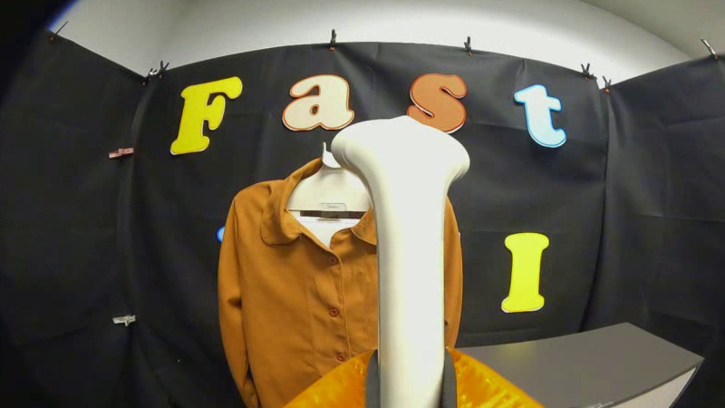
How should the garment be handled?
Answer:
Keep it on its hanger and smooth the fabric gently without pulling at the buttons.
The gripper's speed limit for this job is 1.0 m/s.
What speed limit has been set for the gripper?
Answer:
The gripper's speed limit is 1.0 m/s.
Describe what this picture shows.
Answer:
A white T-shaped tool is held up in front of an orange-brown shirt on a hanger, with colourful letters on a black cloth backdrop and a grey surface at the right.
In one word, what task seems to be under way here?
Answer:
Steaming
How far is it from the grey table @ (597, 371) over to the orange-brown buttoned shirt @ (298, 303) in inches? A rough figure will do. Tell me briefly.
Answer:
Somewhere around 23 inches.
